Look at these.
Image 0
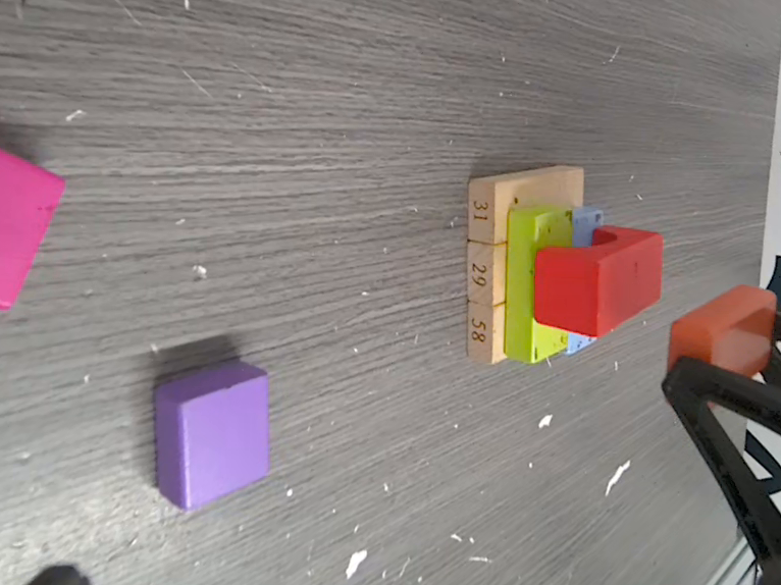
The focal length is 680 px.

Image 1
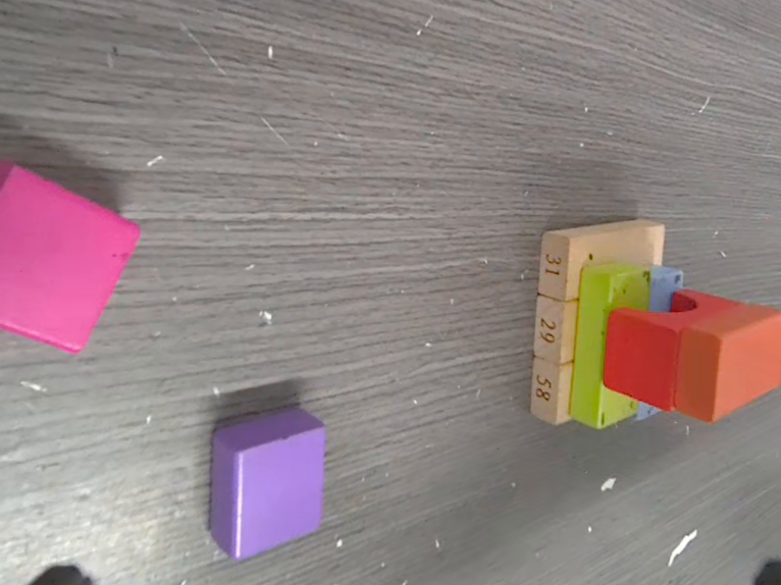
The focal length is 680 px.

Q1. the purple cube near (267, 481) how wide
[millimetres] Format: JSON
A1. {"estimate_mm": 32}

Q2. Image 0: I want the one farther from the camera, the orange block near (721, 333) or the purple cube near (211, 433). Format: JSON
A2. {"estimate": "orange block"}

